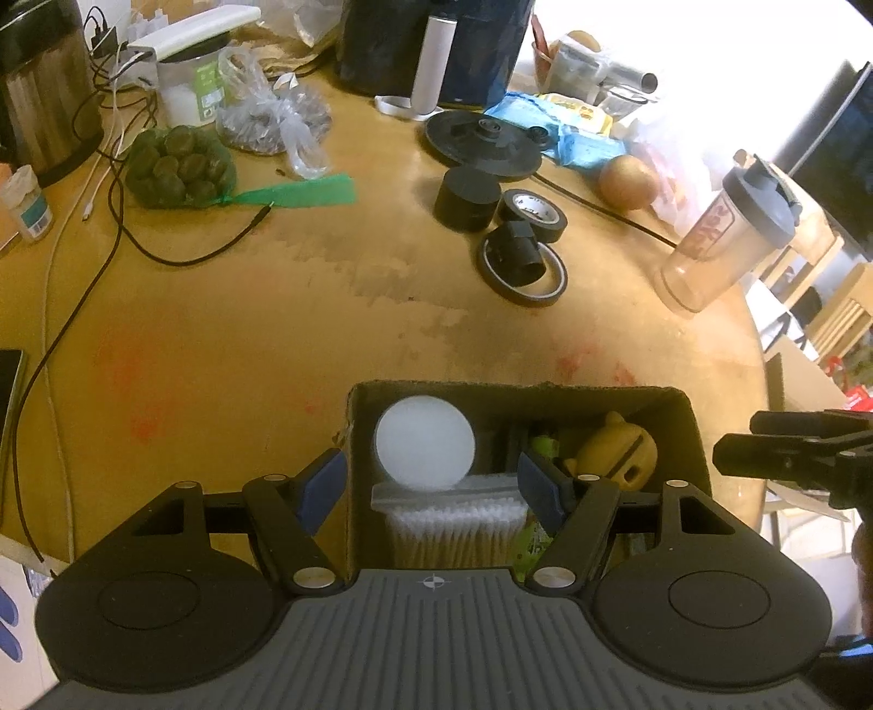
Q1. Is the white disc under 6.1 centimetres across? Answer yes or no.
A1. yes

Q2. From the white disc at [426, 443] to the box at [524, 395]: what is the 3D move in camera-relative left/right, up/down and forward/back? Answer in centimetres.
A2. 5.3 centimetres to the right, 2.1 centimetres up, 2.8 centimetres forward

